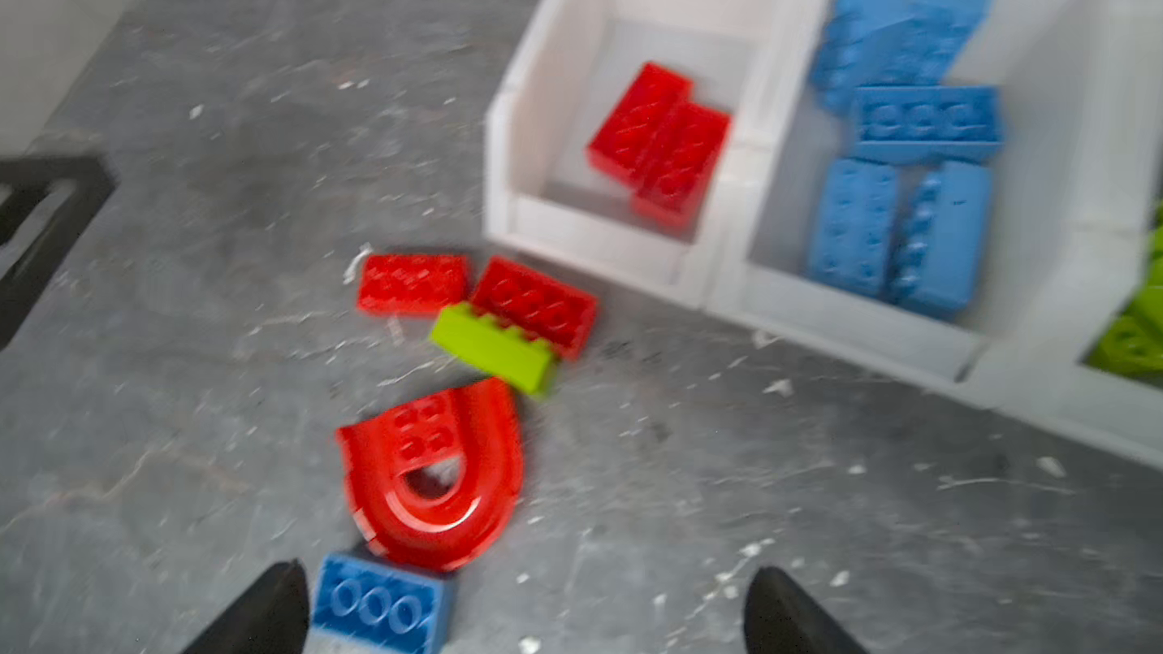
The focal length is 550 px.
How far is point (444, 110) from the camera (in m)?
0.375
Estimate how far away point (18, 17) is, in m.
0.497
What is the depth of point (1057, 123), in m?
0.224
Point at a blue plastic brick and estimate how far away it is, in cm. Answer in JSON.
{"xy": [382, 604], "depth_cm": 26.4}
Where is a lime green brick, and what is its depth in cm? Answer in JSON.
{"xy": [474, 336], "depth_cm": 28.5}
